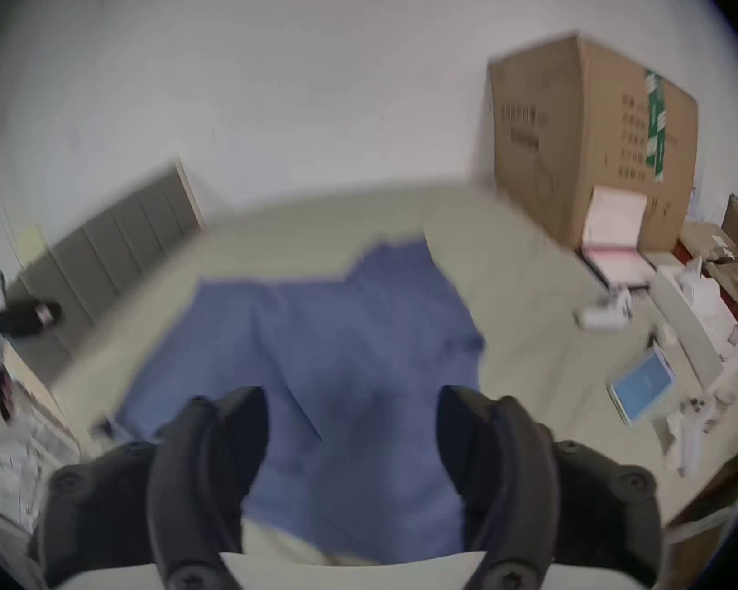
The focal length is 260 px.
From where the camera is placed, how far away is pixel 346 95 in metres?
0.811

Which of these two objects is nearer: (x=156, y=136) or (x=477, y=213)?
(x=477, y=213)

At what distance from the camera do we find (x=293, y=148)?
967mm

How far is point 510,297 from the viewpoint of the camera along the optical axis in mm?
427

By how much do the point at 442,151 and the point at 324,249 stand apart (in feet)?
2.288

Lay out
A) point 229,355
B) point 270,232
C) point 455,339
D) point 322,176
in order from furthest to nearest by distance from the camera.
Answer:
1. point 322,176
2. point 270,232
3. point 229,355
4. point 455,339

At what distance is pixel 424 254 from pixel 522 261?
0.222 meters

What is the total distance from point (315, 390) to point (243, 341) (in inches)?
7.50

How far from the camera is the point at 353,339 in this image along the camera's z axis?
1.349ft

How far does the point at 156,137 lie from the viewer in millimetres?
887

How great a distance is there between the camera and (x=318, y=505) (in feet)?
0.726

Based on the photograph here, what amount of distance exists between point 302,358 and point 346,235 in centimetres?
41.5

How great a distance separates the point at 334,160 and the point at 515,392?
1054mm

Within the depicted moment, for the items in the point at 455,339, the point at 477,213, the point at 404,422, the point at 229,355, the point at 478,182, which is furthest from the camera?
the point at 478,182

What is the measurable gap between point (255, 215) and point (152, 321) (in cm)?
67.0

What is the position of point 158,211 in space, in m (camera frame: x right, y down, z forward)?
(-0.978, -0.384, 0.882)

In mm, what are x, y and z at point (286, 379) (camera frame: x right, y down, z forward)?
(-123, 130, 363)

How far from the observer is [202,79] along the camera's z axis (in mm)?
719

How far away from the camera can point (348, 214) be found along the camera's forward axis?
83.1cm

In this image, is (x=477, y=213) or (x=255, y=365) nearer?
(x=255, y=365)

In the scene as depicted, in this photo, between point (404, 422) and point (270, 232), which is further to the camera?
point (270, 232)

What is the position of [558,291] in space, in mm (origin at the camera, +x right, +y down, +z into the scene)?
(368, -3, 415)

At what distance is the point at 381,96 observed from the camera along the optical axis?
0.809 metres
